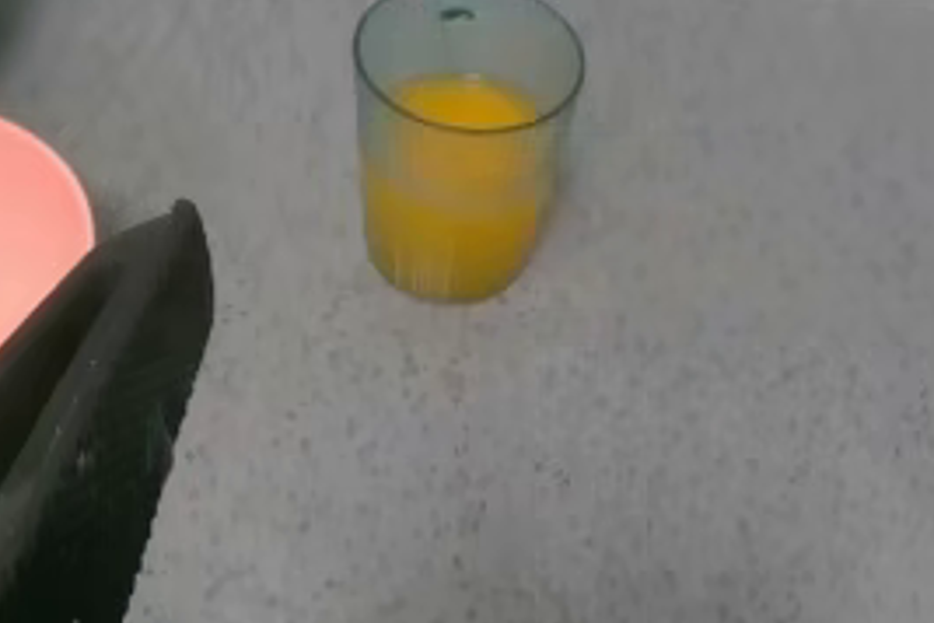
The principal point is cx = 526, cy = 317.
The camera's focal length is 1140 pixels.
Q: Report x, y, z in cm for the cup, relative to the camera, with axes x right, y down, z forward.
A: (-2.2, -10.4, 45.0)
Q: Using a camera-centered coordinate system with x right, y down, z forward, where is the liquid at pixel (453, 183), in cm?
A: (-2.7, -4.8, 41.0)
